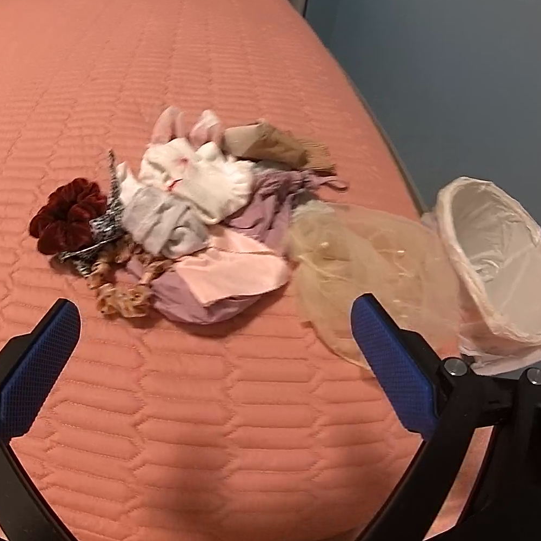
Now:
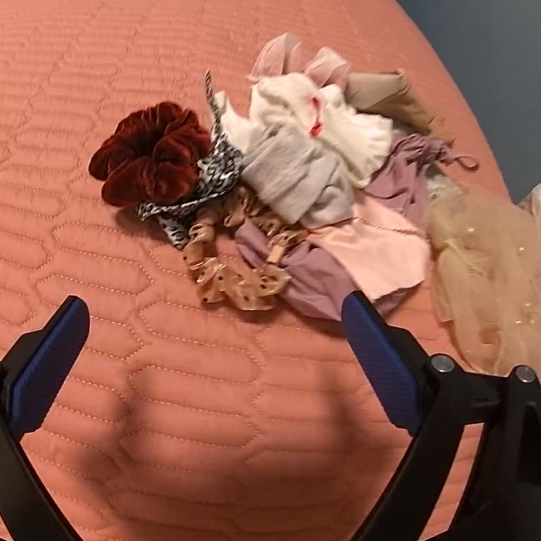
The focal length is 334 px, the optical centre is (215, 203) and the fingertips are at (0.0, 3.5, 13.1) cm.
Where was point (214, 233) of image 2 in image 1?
[110, 268]
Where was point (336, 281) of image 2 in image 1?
[182, 293]
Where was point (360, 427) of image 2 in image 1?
[226, 404]
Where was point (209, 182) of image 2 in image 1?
[98, 234]
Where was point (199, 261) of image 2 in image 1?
[96, 287]
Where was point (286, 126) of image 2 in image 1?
[144, 189]
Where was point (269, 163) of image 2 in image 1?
[132, 216]
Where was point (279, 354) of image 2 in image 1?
[158, 349]
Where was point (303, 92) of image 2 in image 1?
[174, 156]
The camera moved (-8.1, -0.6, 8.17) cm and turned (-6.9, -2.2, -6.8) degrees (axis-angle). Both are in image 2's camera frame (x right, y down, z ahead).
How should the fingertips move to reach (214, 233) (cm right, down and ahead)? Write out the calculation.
Same point in image 1: (110, 268)
Lens distortion: too large to triangulate
Estimated depth ~ 18.8 cm
Right of the camera = (x - centre x) * depth / focal length = (214 - 215) * 18.8 / 334 = -0.1 cm
Down from the camera = (y - centre y) * depth / focal length = (233 - 203) * 18.8 / 334 = 1.7 cm
From the fingertips = (right, down, depth) - fingertips = (-0.1, 1.7, 18.8) - (0.0, 3.5, 13.1) = (-0.1, -1.8, 5.7) cm
Between the fingers? no
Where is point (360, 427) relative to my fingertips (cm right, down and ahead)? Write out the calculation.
Same point in image 1: (226, 404)
Lens distortion: too large to triangulate
Estimated depth ~ 14.6 cm
Right of the camera ~ 8.3 cm
Down from the camera ~ 12.8 cm
From the fingertips = (right, down, depth) - fingertips = (8.3, 12.8, 14.6) - (0.0, 3.5, 13.1) = (8.3, 9.3, 1.5) cm
Between the fingers? no
